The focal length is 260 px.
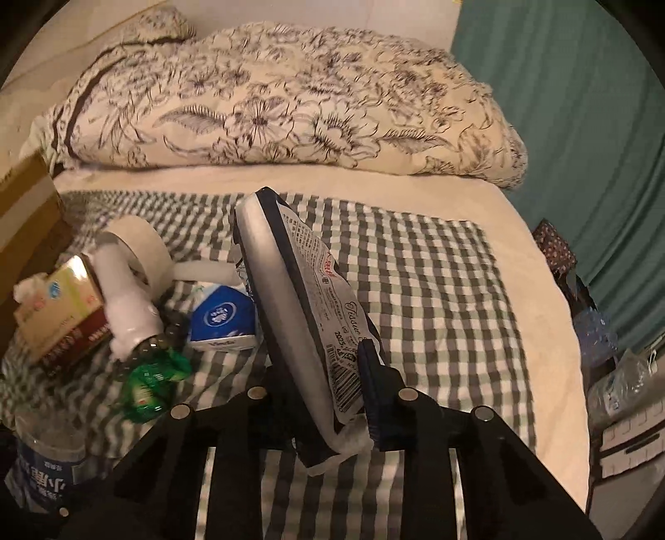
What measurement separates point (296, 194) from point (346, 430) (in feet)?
0.856

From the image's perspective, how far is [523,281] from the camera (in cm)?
25.2

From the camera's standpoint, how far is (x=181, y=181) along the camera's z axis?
0.327 m

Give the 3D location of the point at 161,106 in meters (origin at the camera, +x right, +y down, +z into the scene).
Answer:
(-0.278, -0.282, 0.278)

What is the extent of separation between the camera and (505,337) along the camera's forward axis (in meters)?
0.189

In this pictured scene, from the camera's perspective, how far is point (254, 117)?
0.310m

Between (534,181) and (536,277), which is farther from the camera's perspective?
(534,181)

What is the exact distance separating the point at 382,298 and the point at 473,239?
15.1 cm

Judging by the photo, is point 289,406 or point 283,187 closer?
point 289,406

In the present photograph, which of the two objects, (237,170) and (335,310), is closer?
(335,310)

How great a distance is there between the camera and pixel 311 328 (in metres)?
0.091

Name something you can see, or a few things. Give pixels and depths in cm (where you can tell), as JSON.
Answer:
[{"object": "teal curtain", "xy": [582, 125]}, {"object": "floral quilt", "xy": [291, 104], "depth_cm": 31.3}, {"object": "tissue pack", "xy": [308, 316], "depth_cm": 9.2}]

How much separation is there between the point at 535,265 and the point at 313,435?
1.175 feet

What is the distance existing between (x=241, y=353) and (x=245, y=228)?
0.374 feet

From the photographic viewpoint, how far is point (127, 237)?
0.145m

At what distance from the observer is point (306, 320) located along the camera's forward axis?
0.091m

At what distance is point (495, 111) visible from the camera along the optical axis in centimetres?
37.9

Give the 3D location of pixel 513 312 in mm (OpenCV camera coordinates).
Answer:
(183, 34, 211)
